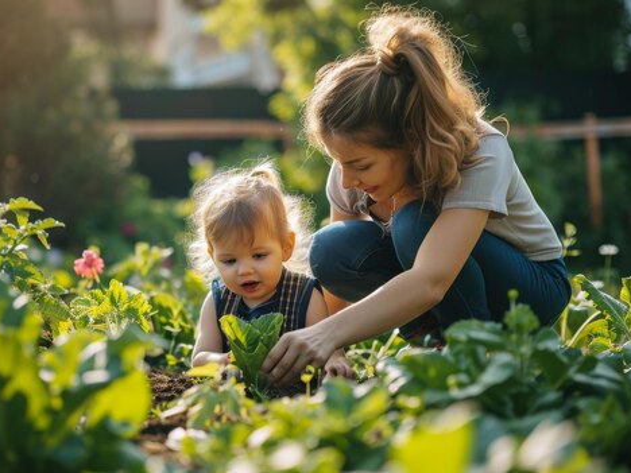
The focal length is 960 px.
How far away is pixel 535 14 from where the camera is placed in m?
13.1

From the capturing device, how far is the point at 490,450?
1.20 metres

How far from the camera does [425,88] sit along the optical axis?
237cm

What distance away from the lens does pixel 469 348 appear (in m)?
1.60

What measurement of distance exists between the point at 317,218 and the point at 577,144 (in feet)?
13.9

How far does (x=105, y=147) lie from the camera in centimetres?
799

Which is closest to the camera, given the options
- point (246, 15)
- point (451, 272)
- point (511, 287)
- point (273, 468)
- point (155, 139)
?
point (273, 468)

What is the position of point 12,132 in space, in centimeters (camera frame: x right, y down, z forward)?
(-242, -83, 766)

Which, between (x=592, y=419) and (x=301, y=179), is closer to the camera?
(x=592, y=419)

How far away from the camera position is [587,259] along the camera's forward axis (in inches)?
344

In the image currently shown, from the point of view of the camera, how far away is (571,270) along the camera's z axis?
672 centimetres

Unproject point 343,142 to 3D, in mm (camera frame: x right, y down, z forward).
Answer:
(68, -234, 2382)

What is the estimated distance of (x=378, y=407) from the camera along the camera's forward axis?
4.26ft

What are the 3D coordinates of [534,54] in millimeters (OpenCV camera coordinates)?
(3008, -2499, 13227)

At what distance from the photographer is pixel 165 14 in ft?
84.7

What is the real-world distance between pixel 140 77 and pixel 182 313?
62.7ft

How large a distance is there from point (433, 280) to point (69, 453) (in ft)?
3.61

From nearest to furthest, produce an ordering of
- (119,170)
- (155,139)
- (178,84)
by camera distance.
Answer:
1. (119,170)
2. (155,139)
3. (178,84)

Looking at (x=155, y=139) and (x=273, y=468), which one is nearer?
(x=273, y=468)

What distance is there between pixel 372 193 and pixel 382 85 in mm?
285

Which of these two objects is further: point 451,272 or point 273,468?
point 451,272

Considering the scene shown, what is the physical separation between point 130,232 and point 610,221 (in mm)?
4714

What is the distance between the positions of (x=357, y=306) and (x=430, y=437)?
1167 mm
